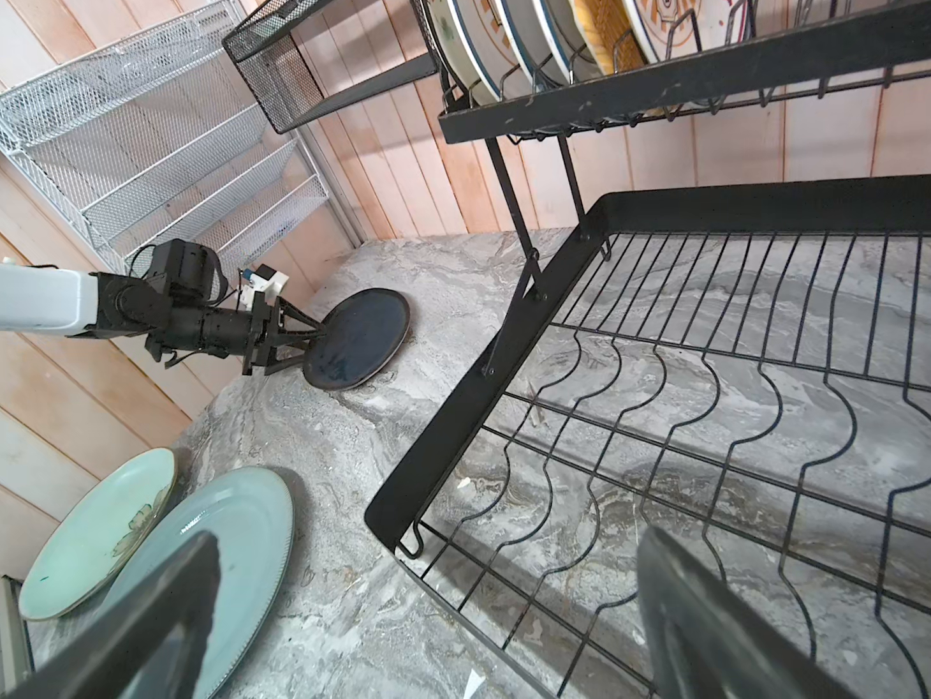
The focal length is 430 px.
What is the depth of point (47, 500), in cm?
60.4
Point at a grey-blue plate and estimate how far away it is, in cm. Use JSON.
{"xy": [253, 530], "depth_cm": 43.2}
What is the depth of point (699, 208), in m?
0.420
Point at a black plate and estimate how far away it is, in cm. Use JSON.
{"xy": [360, 337], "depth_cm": 59.7}
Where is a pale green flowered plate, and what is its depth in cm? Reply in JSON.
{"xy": [102, 530], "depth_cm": 53.7}
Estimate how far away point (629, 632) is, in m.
0.252
